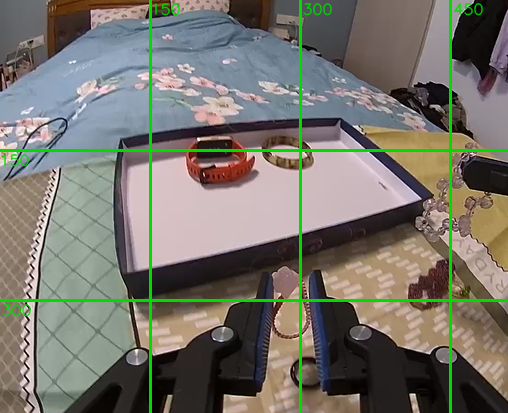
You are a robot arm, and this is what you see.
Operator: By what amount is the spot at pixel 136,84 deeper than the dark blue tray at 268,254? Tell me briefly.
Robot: Approximately 41.7 centimeters.
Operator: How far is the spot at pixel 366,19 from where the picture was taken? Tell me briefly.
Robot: Close to 199.1 centimeters.
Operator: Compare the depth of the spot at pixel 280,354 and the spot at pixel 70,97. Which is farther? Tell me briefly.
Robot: That would be the spot at pixel 70,97.
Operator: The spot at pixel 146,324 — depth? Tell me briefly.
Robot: The depth is 16.9 centimeters.
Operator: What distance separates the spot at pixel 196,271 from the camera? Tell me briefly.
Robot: About 18.3 centimeters from the camera.
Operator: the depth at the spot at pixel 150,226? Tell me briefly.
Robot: I'd estimate 23.5 centimeters.
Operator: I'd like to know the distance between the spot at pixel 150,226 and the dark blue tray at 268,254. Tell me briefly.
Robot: roughly 10.8 centimeters
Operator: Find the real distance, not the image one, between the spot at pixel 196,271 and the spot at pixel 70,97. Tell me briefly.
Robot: approx 82.1 centimeters
